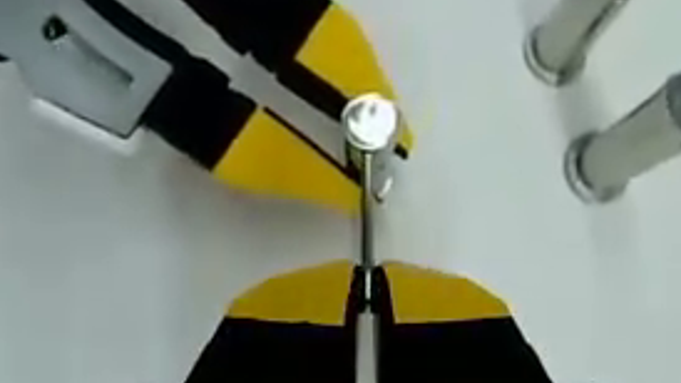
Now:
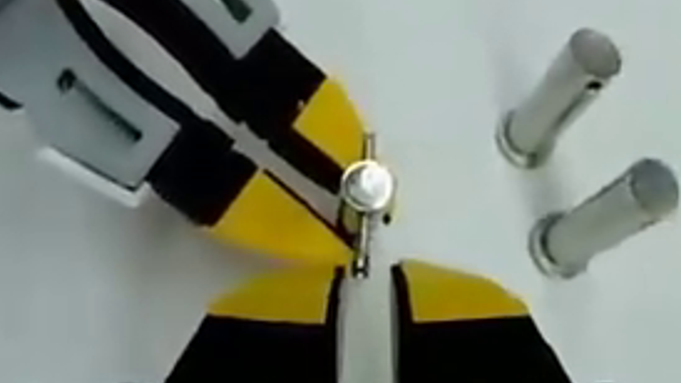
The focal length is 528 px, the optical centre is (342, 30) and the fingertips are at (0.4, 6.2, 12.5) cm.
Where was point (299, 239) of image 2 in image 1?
[304, 181]
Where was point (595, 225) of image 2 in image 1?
[632, 145]
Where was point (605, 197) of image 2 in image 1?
[641, 114]
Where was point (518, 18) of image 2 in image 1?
out of view
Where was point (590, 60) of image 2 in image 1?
out of view
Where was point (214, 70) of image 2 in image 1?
[213, 2]
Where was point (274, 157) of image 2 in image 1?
[280, 91]
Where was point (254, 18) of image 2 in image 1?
out of view
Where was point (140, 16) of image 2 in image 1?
out of view
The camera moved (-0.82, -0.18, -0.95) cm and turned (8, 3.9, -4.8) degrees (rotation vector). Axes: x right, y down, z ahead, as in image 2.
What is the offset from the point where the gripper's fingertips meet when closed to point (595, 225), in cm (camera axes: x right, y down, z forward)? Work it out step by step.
Same point in image 1: (632, 145)
Lens distortion: too large to triangulate
Depth ≈ 14.3 cm
Right of the camera ≈ 7.9 cm
Down from the camera ≈ 6.1 cm
Offset = (right, down, depth) - fingertips = (7.9, 6.1, 14.3) - (0.4, 6.2, 12.5) = (7.5, -0.1, 1.8) cm
Between the fingers? no
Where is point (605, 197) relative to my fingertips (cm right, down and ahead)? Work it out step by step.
Same point in image 1: (641, 114)
Lens distortion: too large to triangulate
Depth ≈ 14.0 cm
Right of the camera ≈ 8.0 cm
Down from the camera ≈ 5.0 cm
Offset = (right, down, depth) - fingertips = (8.0, 5.0, 14.0) - (0.4, 6.2, 12.5) = (7.6, -1.2, 1.5) cm
Between the fingers? no
